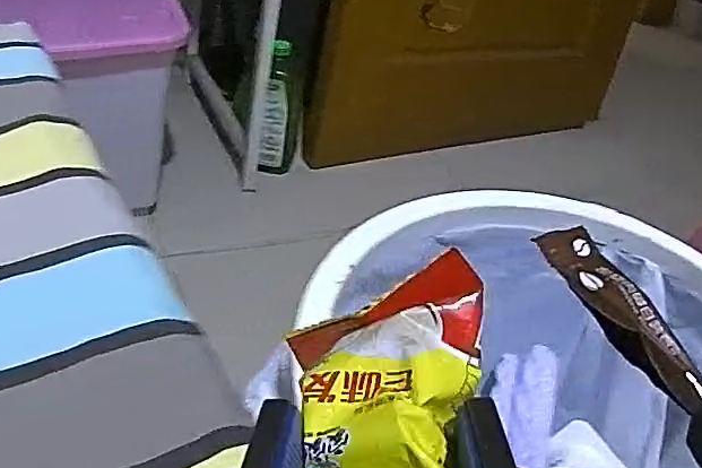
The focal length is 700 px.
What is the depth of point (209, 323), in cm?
92.7
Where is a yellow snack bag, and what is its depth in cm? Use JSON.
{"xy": [387, 373], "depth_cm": 12.3}
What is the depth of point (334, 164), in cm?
128.7
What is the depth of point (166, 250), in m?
1.018
